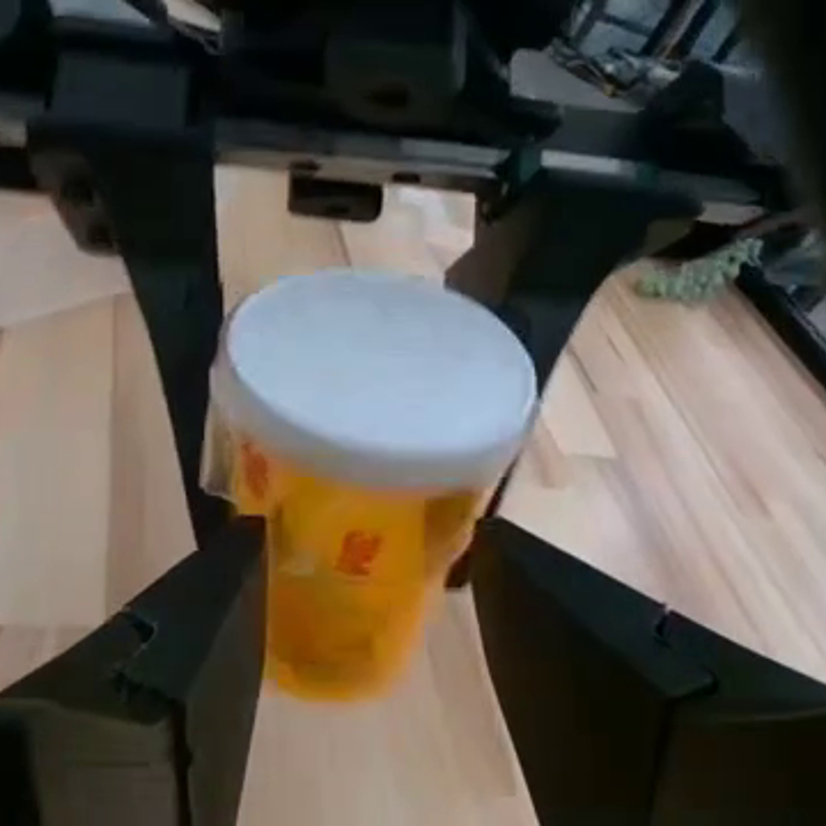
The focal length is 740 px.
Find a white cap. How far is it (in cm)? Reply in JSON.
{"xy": [372, 370], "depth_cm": 9.8}
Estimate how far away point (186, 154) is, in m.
0.113
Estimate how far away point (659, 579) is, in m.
0.345
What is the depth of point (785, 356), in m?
0.570
